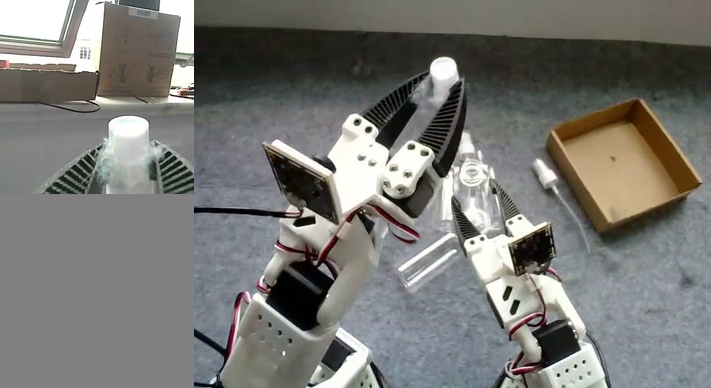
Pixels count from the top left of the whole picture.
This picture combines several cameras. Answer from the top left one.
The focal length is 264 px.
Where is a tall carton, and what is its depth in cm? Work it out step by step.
Location: (138, 51)
Edge pixels: (134, 96), (142, 9)
Apparent span = √((142 − 134)² + (96 − 9)²) = 87 px
Actual span ≈ 18.6 cm
Distance from the camera = focal length × actual span / apparent span = 264 × 18.6 / 87 = 56.4 cm
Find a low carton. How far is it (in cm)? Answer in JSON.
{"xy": [35, 85], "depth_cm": 41.1}
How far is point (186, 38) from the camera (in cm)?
107.7
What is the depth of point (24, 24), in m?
0.80
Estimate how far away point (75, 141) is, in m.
0.52
